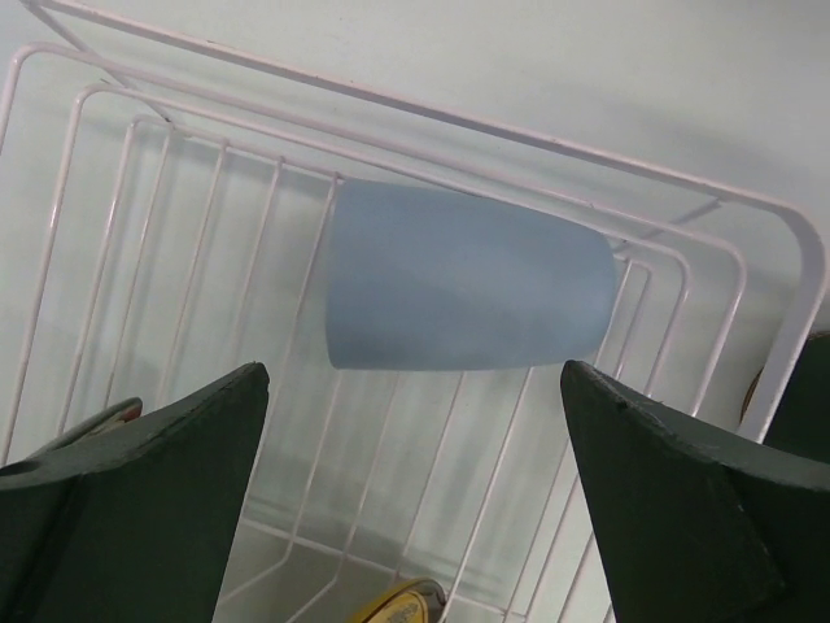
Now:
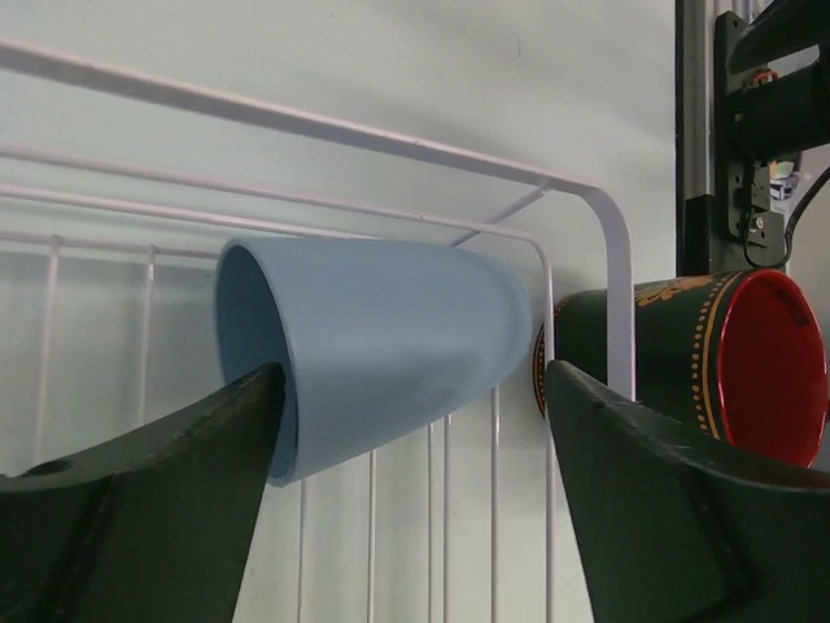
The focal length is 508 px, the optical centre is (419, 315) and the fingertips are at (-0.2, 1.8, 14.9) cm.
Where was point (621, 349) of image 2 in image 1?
[770, 379]
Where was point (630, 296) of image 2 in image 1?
[804, 330]
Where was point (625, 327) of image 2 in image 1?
[784, 359]
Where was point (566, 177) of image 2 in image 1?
[746, 192]
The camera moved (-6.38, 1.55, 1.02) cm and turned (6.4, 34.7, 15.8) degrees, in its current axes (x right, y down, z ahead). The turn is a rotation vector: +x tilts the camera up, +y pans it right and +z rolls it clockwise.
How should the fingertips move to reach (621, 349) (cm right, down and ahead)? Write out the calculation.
Same point in image 1: (770, 379)
Lens distortion: small
Without the rotation = (770, 379) rotated by (-6.4, -34.7, -15.8) degrees = (433, 378)
Parallax in x = 433 − 621 = -188 px
Pixels from centre = 433 − 419 = 14 px
Depth = (focal length × move right − pixels from centre × move ahead) ÷ parallax = (508 × (-6.38) − 14 × 1.02) ÷ (-188) = (-3241.04 − 14.28) ÷ (-188) = -3255.32 ÷ (-188) = 17.3 cm
Right of the camera = (x − centre x) × depth ÷ focal length = (621 − 419) × 17.3 ÷ 508 = 6.9 cm
Down from the camera = (y − centre y) × depth ÷ focal length = (349 − 315) × 17.3 ÷ 508 = 1.2 cm
Offset = (right, down, depth) − fingertips = (6.9, 1.2, 17.3) − (-0.2, 1.8, 14.9) = (7.1, -0.6, 2.4) cm
Between the fingers? no
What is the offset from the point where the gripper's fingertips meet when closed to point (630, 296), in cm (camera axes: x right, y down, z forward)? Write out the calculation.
Same point in image 1: (804, 330)
Lens distortion: small
Without the rotation = (804, 330) rotated by (-6.4, -34.7, -15.8) degrees = (443, 333)
Parallax in x = 443 − 630 = -187 px
Pixels from centre = 443 − 419 = 24 px
Depth = (focal length × move right − pixels from centre × move ahead) ÷ parallax = (508 × (-6.38) − 24 × 1.02) ÷ (-187) = (-3241.04 − 24.48) ÷ (-187) = -3265.52 ÷ (-187) = 17.5 cm
Right of the camera = (x − centre x) × depth ÷ focal length = (630 − 419) × 17.5 ÷ 508 = 7.3 cm
Down from the camera = (y − centre y) × depth ÷ focal length = (296 − 315) × 17.5 ÷ 508 = -0.7 cm
Offset = (right, down, depth) − fingertips = (7.3, -0.7, 17.5) − (-0.2, 1.8, 14.9) = (7.5, -2.5, 2.6) cm
Between the fingers? no
